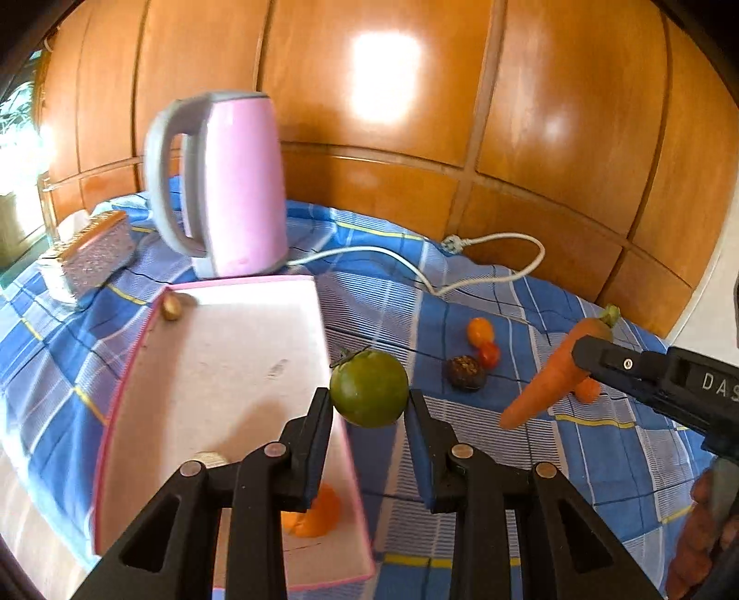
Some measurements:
Can you estimate how wide the green tomato located at 368,388 actually is?
[A] 3 cm
[B] 2 cm
-> A
Which of the green tomato located at 368,388 and the orange fruit located at 322,517 is at the greater distance from the camera?
[A] the green tomato
[B] the orange fruit
-> B
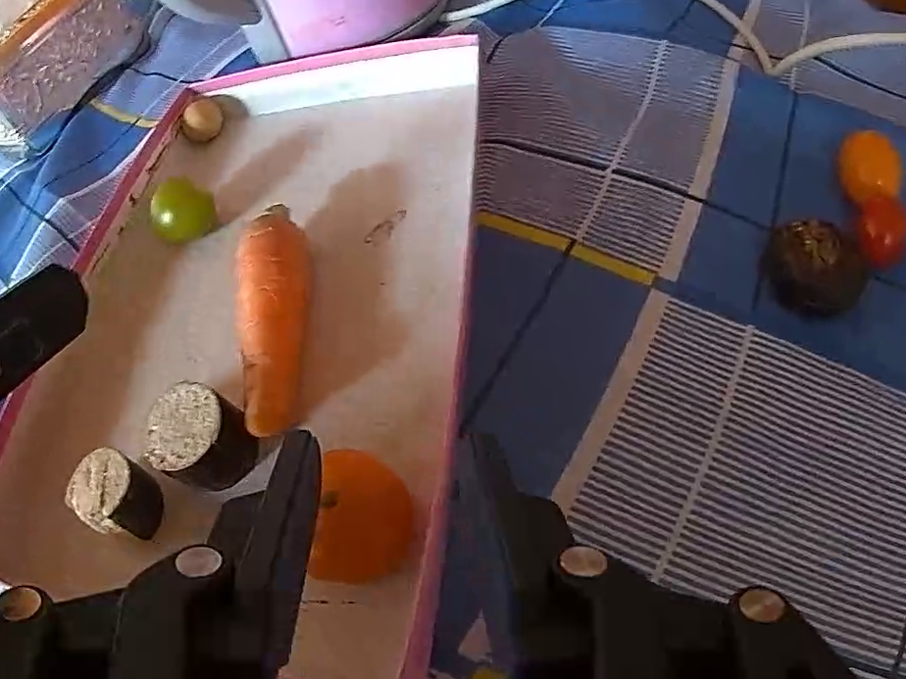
Which of the orange carrot located at 274,250 and the orange fruit located at 366,507 is at the greater distance from the camera?
[A] the orange carrot
[B] the orange fruit
-> A
